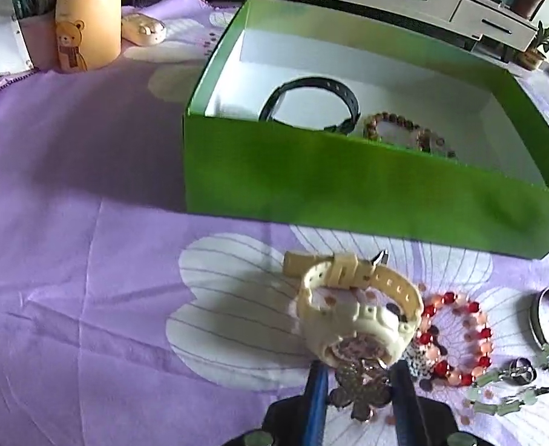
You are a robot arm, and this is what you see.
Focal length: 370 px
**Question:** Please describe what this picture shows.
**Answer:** The picture shows a cream watch, beaded bracelets and other small accessories on a purple cloth with a pale floral pattern, beside a green box containing a black band and a beaded bracelet, with the gripper's dark fingers at the bottom edge.

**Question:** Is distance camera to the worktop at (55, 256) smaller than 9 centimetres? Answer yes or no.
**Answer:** no

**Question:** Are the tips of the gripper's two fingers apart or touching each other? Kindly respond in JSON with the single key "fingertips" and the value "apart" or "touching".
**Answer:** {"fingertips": "apart"}

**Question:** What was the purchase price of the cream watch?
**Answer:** The photo cannot show its price.

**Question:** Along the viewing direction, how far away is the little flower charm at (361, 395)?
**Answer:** 11.4 centimetres

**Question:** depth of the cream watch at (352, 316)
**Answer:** 15.5 centimetres

